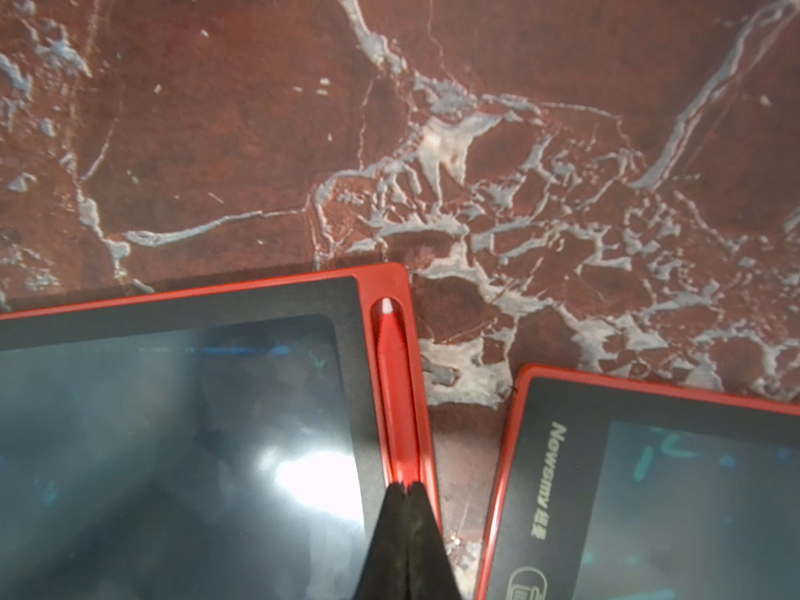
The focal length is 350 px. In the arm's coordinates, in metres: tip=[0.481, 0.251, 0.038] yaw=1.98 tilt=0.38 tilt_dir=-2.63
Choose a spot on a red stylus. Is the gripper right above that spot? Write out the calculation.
Red stylus: at (394, 383)
Going straight down, the gripper lands at: (407, 470)
Gap right in the picture ≈ -0.004 m
Gap up in the picture ≈ 0.027 m
Picture right, in the arm's axes = (cos(yaw), sin(yaw)) = (cos(1.98), sin(1.98)) = (-0.398, 0.917)
Picture up, in the arm's axes = (-sin(yaw), cos(yaw)) = (-0.917, -0.398)
Move = gap right * picture right + gap up * picture up = -0.004 * (-0.398, 0.917) + 0.027 * (-0.917, -0.398) = (-0.023, -0.014) m
New position = tip + move = (0.481, 0.251) + (-0.023, -0.014) = (0.458, 0.237) m
Distance to move = sqrt((-0.023)^2 + (-0.014)^2) = 0.027 m
Lined up (within 0.02 m)? 0.027 >= 0.02, so no
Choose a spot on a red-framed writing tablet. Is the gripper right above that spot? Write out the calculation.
Red-framed writing tablet: at (133, 452)
Going straight down, the gripper lands at: (407, 470)
Gap right in the picture ≈ -0.094 m
Gap up in the picture ≈ 0.000 m
Picture right, in the arm's axes = (cos(yaw), sin(yaw)) = (cos(1.98), sin(1.98)) = (-0.398, 0.917)
Picture up, in the arm's axes = (-sin(yaw), cos(yaw)) = (-0.917, -0.398)
Move = gap right * picture right + gap up * picture up = -0.094 * (-0.398, 0.917) + 0.000 * (-0.917, -0.398) = (0.037, -0.086) m
New position = tip + move = (0.481, 0.251) + (0.037, -0.086) = (0.518, 0.165) m
Distance to move = sqrt(0.037^2 + (-0.086)^2) = 0.094 m
Lined up (within 0.02 m)? 0.094 >= 0.02, so no
